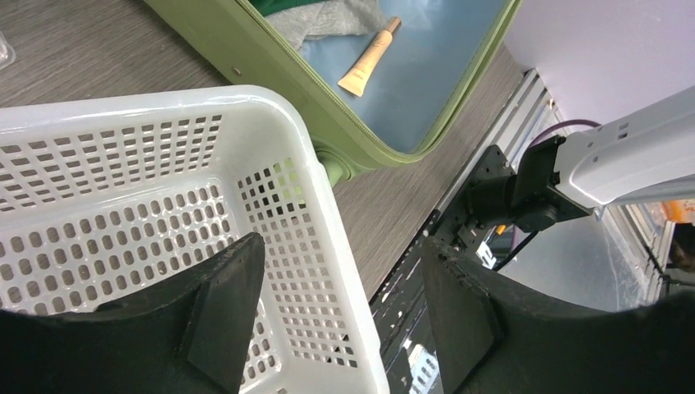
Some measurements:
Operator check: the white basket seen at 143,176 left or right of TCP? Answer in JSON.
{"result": "left"}

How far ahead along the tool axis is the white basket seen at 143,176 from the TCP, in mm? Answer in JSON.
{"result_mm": 99}

